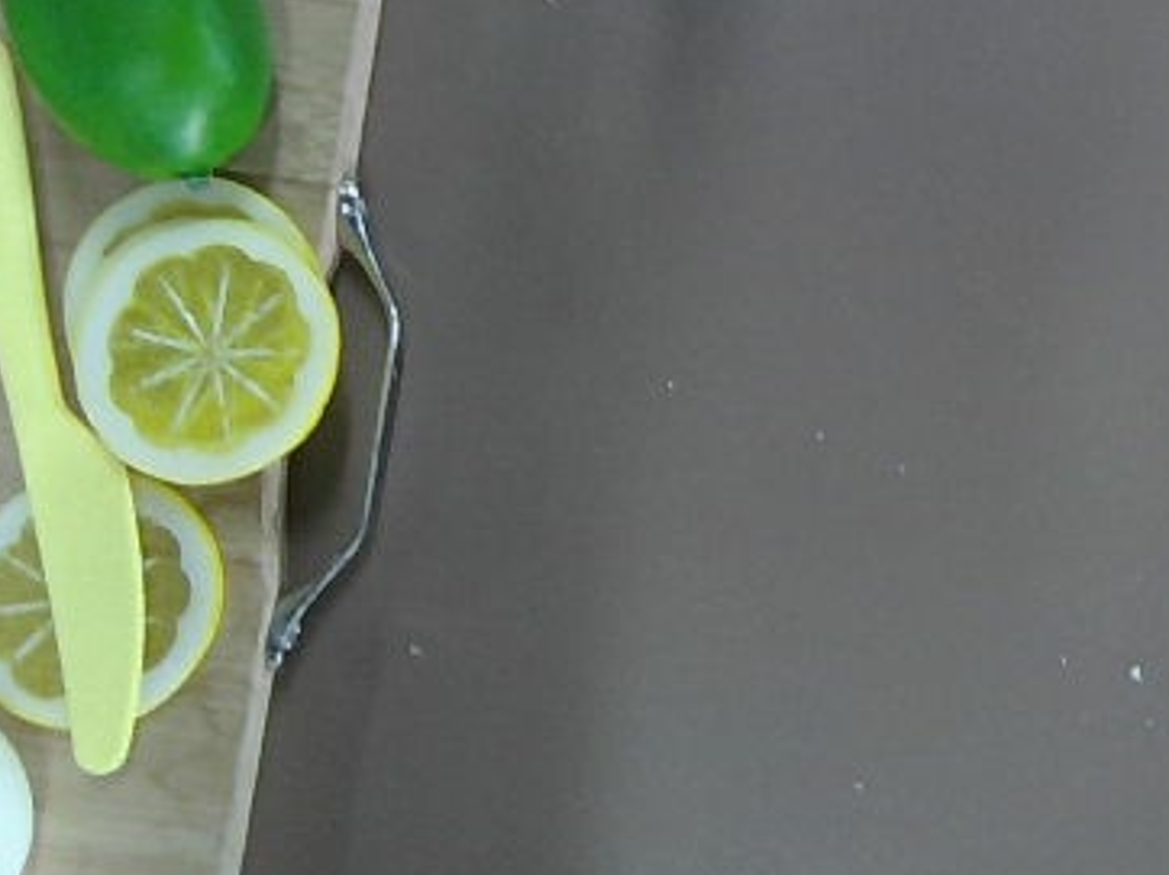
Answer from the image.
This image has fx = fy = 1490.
**If this photo were flipped left-to-right, on which side would the thin metal handle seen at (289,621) appear, left or right?**
right

**Which way should the camera pan to push the thin metal handle out of the frame as quickly as possible: left or right?**
right

